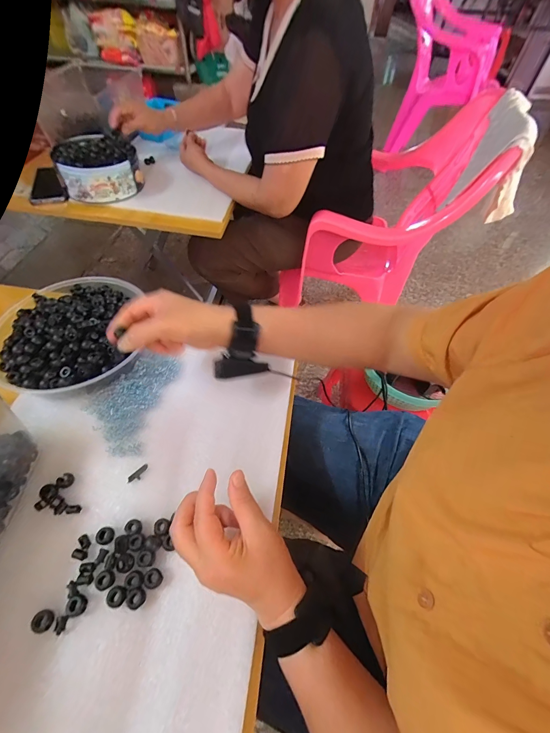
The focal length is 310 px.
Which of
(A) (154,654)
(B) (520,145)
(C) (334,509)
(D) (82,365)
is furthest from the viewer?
(B) (520,145)

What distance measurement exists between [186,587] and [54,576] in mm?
133

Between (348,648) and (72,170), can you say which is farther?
(72,170)

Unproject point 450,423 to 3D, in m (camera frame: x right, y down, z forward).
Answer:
(0.159, 0.051, 0.279)

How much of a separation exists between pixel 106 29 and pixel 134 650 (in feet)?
8.809

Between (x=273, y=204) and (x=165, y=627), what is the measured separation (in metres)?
0.740

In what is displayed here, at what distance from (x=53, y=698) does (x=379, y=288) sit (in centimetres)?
100.2

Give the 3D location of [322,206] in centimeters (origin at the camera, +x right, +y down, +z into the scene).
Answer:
(11.5, -38.7, 74.7)

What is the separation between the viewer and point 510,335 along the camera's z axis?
248 millimetres

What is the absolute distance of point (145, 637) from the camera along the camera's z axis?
29.1cm

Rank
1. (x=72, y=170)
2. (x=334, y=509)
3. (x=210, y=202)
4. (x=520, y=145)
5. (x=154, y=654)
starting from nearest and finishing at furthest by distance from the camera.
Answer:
1. (x=154, y=654)
2. (x=334, y=509)
3. (x=520, y=145)
4. (x=72, y=170)
5. (x=210, y=202)

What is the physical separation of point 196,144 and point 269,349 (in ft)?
2.240

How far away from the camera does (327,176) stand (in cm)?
69.6

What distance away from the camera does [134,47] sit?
1.755 metres

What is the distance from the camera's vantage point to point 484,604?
209 millimetres

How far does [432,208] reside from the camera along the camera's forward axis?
2.960 ft

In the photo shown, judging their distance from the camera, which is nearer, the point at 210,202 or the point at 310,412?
the point at 310,412

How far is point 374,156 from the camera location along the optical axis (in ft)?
3.071

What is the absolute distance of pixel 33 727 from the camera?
0.254 meters

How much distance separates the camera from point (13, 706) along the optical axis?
261 mm

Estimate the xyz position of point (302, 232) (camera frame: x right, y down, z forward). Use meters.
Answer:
(0.069, -0.337, 0.777)

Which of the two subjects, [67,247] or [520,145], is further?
[67,247]

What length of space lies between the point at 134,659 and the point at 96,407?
0.277 metres
